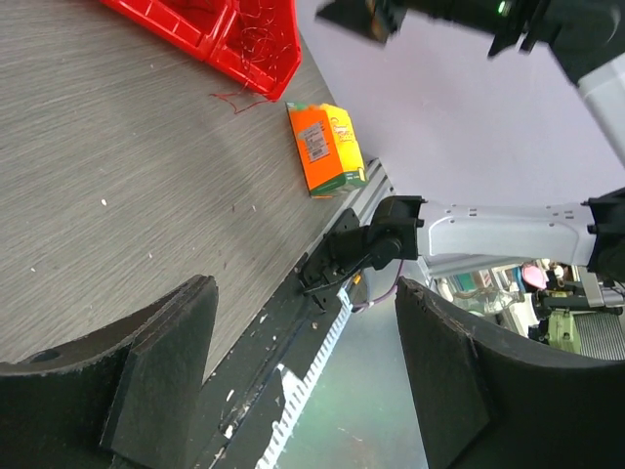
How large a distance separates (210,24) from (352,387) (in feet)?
1.641

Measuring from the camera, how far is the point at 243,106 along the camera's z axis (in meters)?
0.517

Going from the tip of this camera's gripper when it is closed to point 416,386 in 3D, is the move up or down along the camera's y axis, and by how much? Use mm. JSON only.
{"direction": "down", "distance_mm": 29}

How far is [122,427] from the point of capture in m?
0.074

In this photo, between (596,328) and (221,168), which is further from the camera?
(596,328)

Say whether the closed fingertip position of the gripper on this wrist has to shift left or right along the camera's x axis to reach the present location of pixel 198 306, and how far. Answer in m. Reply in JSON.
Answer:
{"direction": "left", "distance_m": 0.034}

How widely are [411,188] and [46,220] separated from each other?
69.8 cm

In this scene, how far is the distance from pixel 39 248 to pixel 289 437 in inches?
12.58

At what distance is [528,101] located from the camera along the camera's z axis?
2.178ft

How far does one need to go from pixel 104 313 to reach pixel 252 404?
0.183 meters

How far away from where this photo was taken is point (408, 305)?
12.8cm

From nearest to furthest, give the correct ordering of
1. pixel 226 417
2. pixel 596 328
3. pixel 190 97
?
pixel 226 417, pixel 190 97, pixel 596 328

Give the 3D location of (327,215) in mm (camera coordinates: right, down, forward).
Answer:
(23, -34, 616)

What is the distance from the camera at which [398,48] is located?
0.689 m

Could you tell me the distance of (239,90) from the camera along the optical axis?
0.518m

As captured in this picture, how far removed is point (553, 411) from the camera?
55 millimetres

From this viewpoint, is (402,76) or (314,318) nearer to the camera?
(314,318)

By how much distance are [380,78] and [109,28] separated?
49.2 centimetres

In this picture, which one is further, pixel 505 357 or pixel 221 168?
pixel 221 168

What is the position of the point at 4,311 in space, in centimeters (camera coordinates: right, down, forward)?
(-21.3, 5.1, 26.1)

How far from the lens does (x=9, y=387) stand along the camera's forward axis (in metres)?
0.046

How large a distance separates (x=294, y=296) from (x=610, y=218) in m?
0.375

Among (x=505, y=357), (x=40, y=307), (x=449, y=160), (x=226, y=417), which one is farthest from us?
(x=449, y=160)

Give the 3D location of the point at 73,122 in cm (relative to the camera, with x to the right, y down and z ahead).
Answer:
(-20.8, -9.9, 32.9)

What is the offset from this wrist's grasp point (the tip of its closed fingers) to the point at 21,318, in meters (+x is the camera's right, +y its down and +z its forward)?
(-0.203, 0.039, 0.119)

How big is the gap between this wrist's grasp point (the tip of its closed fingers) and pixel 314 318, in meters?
0.385

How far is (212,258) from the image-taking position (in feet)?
1.356
